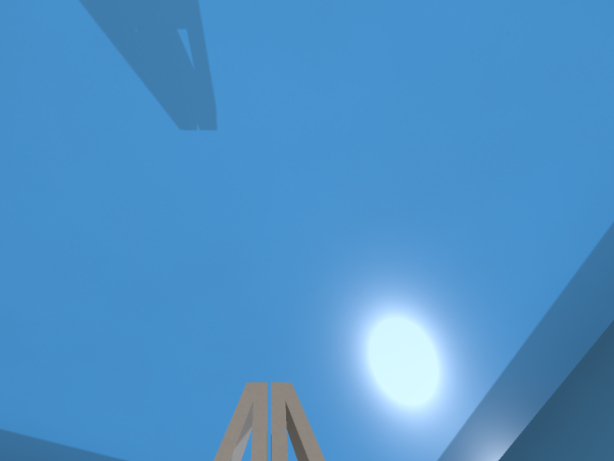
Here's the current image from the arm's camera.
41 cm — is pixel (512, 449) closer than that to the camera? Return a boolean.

True

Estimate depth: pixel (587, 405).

16.7 cm.

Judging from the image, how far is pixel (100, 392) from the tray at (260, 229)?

8.6 cm.

